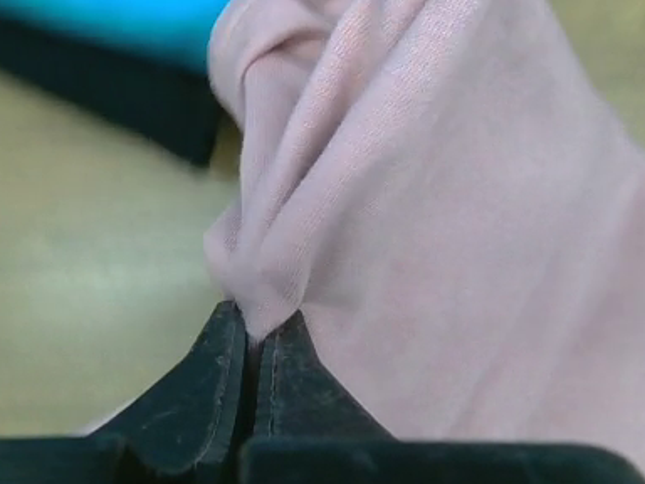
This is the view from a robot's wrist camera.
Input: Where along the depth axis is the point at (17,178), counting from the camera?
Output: 279mm.
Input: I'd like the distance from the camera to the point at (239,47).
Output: 180mm.
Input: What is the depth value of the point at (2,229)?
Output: 277mm.
